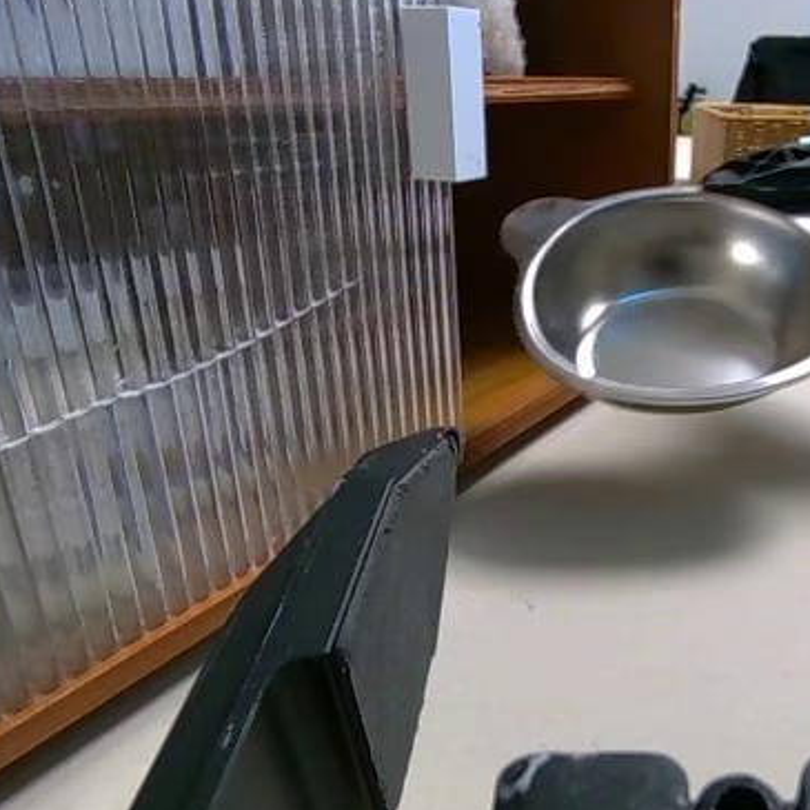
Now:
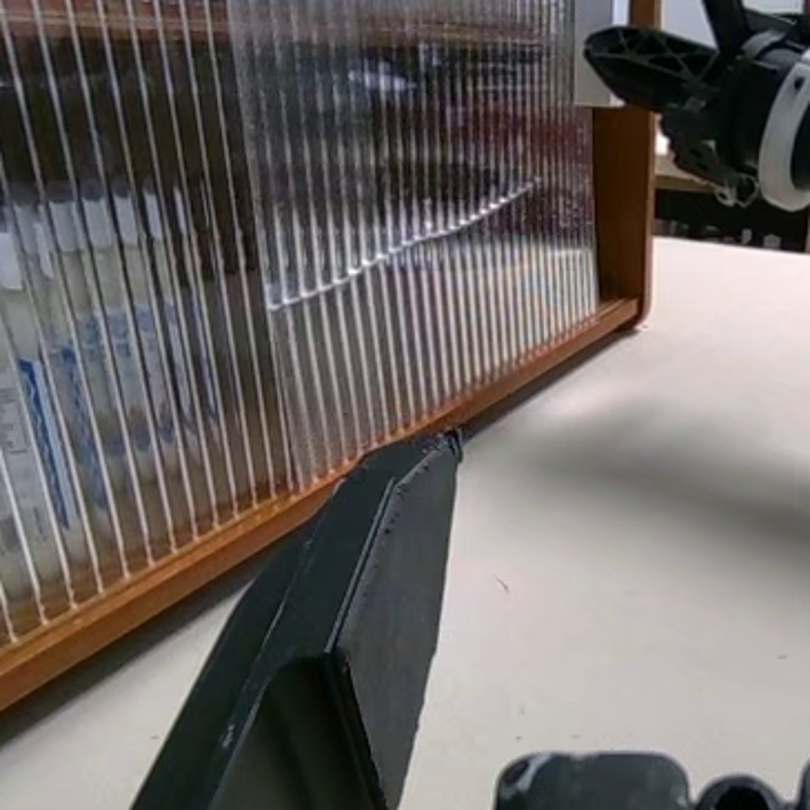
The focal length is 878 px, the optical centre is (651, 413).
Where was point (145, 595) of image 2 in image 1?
[199, 611]
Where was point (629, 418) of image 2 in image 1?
[648, 444]
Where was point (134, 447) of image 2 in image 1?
[191, 474]
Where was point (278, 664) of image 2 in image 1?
on the gripper
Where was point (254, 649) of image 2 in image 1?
on the gripper
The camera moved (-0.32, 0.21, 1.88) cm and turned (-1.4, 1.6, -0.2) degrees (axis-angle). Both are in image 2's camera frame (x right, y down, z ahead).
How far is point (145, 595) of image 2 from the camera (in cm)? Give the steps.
Same point in image 1: (199, 611)
Lens distortion: too large to triangulate
Estimated depth ≈ 24.4 cm
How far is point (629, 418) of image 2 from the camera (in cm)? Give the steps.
Same point in image 1: (648, 444)
Lens distortion: small
Corrected for the turn = (648, 444) rotated by (1.4, -1.6, 0.2) degrees = (623, 422)
Shift in x = 623 − 629 = -6 px, too small to triangulate
Estimated depth ≈ 41.4 cm
